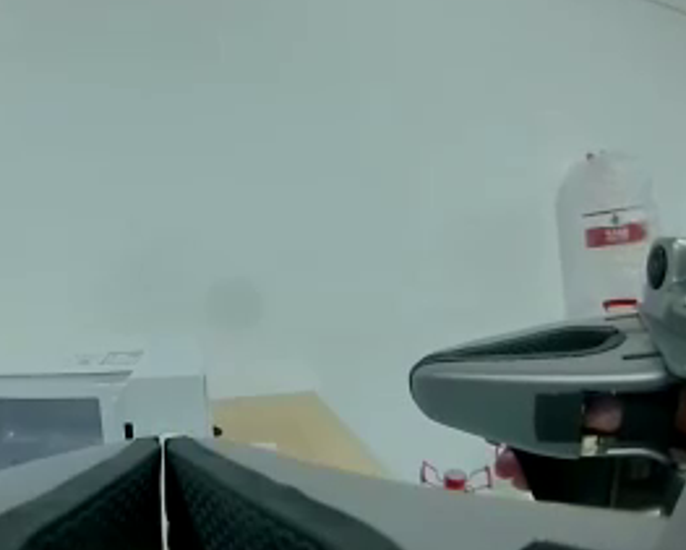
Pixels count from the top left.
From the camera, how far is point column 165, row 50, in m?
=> 0.976
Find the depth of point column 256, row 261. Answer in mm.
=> 1064
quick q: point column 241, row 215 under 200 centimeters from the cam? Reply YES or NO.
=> YES
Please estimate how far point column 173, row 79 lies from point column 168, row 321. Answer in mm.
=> 708
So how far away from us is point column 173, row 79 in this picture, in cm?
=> 98.4
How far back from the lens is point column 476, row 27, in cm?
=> 134.7
